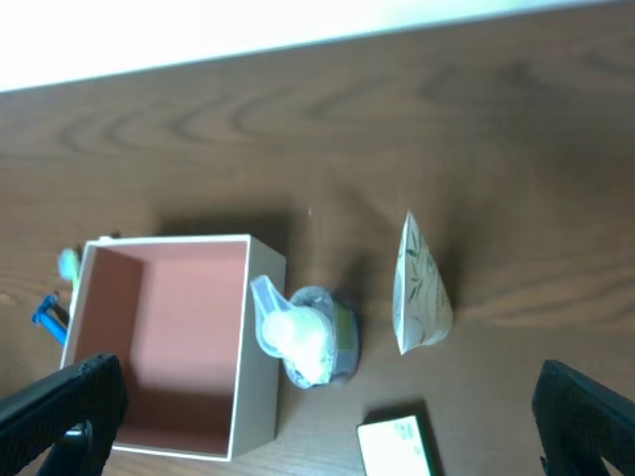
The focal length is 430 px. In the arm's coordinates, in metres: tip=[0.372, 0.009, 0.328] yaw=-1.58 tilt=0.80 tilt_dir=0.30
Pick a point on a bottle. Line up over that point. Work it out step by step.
Bottle: pixel (307, 325)
Spot straight below the gripper: (429, 383)
Gap right in the image: about -0.074 m
Gap up in the image: about 0.040 m
Image right, in the arm's axes = (cos(yaw), sin(yaw)) = (cos(-1.58), sin(-1.58)) = (-0.009, -1.000)
Image up, in the arm's axes = (-sin(yaw), cos(yaw)) = (1.000, -0.009)
Move = gap right * image right + gap up * image up = -0.074 * (-0.009, -1.000) + 0.040 * (1.000, -0.009) = (0.041, 0.074) m
Target = tip + move = (0.372, 0.009) + (0.041, 0.074) = (0.413, 0.083) m
Distance to move = sqrt(0.041^2 + 0.074^2) = 0.085 m
Already lined up (within 0.02 m)? 0.085 >= 0.02, so no
